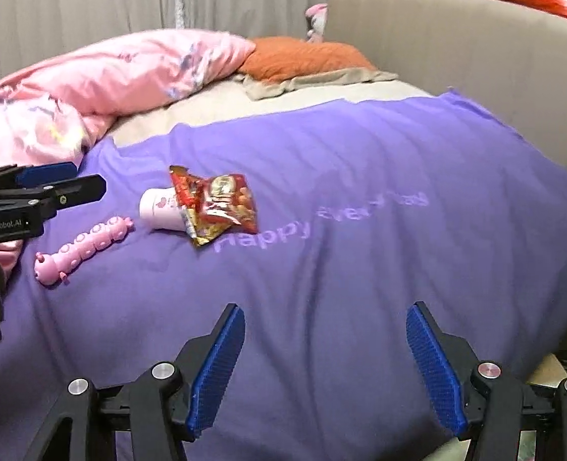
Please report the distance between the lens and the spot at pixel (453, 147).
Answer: 48.1 centimeters
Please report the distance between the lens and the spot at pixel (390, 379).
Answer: 20.0 centimeters
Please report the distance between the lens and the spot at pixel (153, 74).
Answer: 67.2 centimeters
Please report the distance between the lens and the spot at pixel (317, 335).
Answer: 23.3 centimeters
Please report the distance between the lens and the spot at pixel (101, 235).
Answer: 33.5 centimeters
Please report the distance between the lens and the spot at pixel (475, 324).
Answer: 22.3 centimeters
